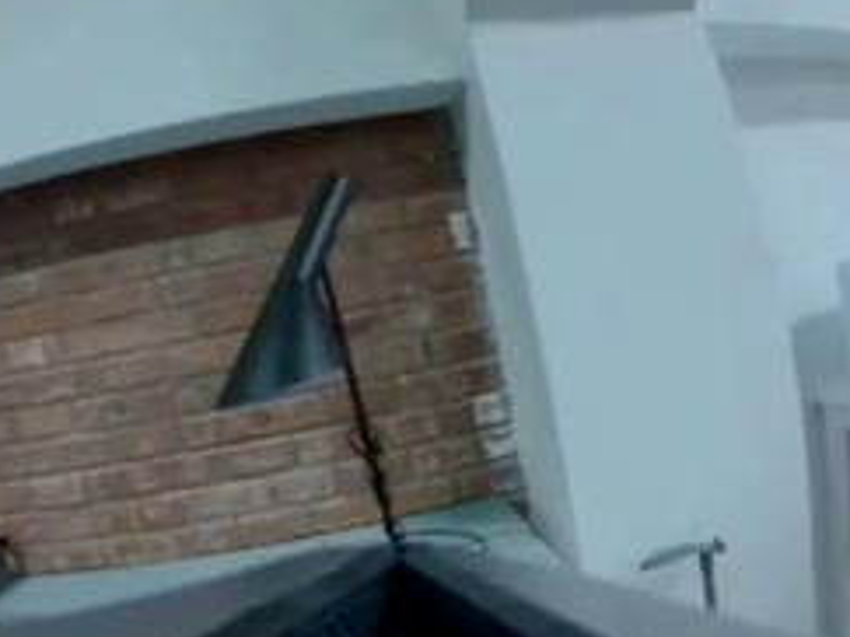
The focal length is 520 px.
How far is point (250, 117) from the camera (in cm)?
71.4
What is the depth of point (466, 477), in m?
0.82
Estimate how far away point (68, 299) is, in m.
0.76
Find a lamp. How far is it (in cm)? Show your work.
Position in the image: (302, 344)
Edges: (226, 381), (350, 364)
Size in pixels = sqrt((350 - 226)^2 + (381 - 364)^2) = 125 px
True size ≈ 13.2 cm
Distance = focal length * true size / size in pixels = 520 * 13.2 / 125 = 54.9 cm
